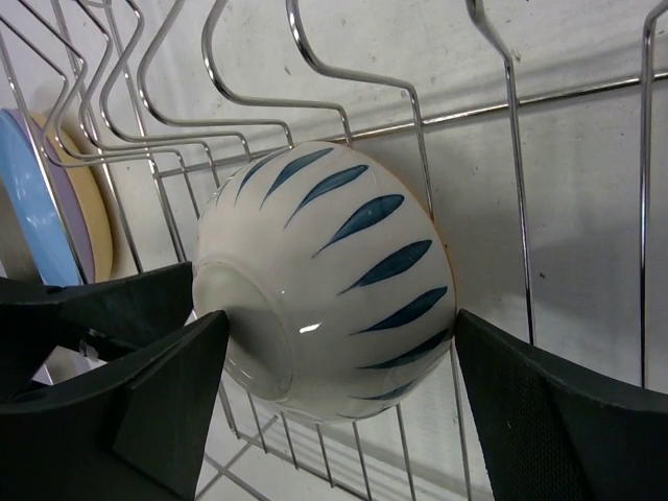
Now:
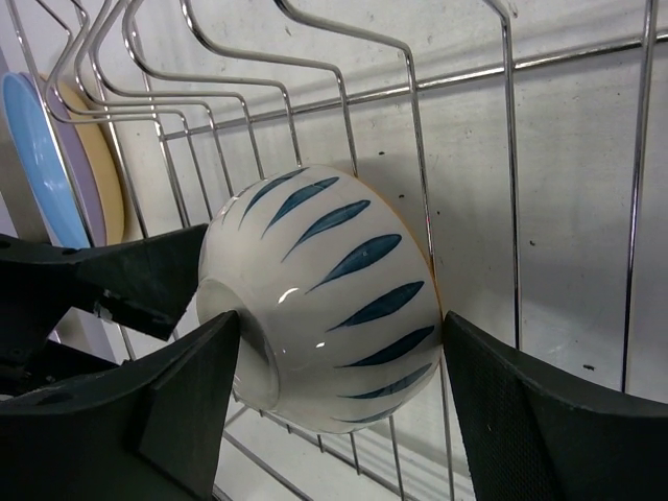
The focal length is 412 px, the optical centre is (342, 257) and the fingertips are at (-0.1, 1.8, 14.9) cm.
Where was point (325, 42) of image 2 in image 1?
[325, 82]
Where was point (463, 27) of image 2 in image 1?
[466, 69]
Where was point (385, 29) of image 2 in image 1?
[389, 70]
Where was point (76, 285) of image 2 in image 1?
[60, 325]
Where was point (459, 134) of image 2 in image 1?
[465, 167]
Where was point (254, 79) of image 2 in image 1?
[255, 119]
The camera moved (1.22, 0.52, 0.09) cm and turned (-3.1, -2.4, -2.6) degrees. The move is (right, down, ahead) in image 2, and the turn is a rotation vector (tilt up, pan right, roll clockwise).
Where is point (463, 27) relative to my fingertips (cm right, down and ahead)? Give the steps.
Same point in image 1: (466, 69)
Lens distortion: small
With the camera's turn undone = (466, 69) rotated by (3.1, 2.4, 2.6) degrees = (498, 45)
Shift in x = 498 - 463 = 35 px
Pixels from centre = 498 - 342 = 156 px
Depth = (focal length × move right - pixels from centre × move ahead) / shift = (412 × 1.22 - 156 × 0.09) / 35 = (502.64 - 14.04) / 35 = 488.6 / 35 = 14.0 cm
Right of the camera = (x - centre x) × depth / focal length = (463 - 342) × 14.0 / 412 = 4.1 cm
Down from the camera = (y - centre y) × depth / focal length = (27 - 257) × 14.0 / 412 = -7.8 cm
From the fingertips = (right, down, depth) - fingertips = (4.1, -7.8, 14.0) - (-0.1, 1.8, 14.9) = (4.2, -9.6, -0.9) cm
Between the fingers? no
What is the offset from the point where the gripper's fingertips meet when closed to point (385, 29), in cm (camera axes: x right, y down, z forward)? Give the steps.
Same point in image 1: (389, 70)
Lens distortion: small
With the camera's turn undone = (389, 70) rotated by (3.1, 2.4, 2.6) degrees = (417, 44)
Shift in x = 417 - 385 = 32 px
Pixels from centre = 417 - 342 = 75 px
Depth = (focal length × move right - pixels from centre × move ahead) / shift = (412 × 1.22 - 75 × 0.09) / 32 = (502.64 - 6.75) / 32 = 495.89 / 32 = 15.5 cm
Right of the camera = (x - centre x) × depth / focal length = (385 - 342) × 15.5 / 412 = 1.6 cm
Down from the camera = (y - centre y) × depth / focal length = (29 - 257) × 15.5 / 412 = -8.6 cm
From the fingertips = (right, down, depth) - fingertips = (1.6, -8.6, 15.5) - (-0.1, 1.8, 14.9) = (1.7, -10.4, 0.6) cm
Between the fingers? no
